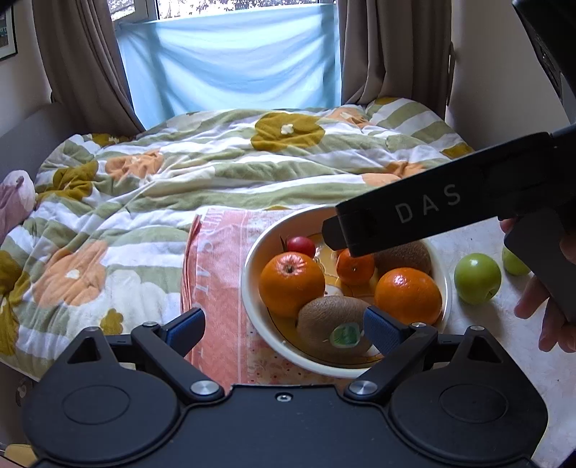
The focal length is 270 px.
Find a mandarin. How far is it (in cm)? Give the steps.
Location: (355, 268)
Edge pixels: (335, 265), (373, 273)
Size in pixels = √((373 − 335)² + (273 − 265)²) = 39 px
Actual size ≈ 3.8 cm
Distance = focal length × actual size ÷ size in pixels = 270 × 3.8 ÷ 39 = 26.3 cm
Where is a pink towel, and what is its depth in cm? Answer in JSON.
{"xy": [216, 274], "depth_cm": 28.9}
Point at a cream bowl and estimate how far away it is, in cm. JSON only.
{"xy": [248, 288], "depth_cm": 23.2}
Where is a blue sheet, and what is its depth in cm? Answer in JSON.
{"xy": [230, 61], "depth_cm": 113.2}
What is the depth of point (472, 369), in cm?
6.0
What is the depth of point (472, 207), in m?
0.07
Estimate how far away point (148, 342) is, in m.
0.08
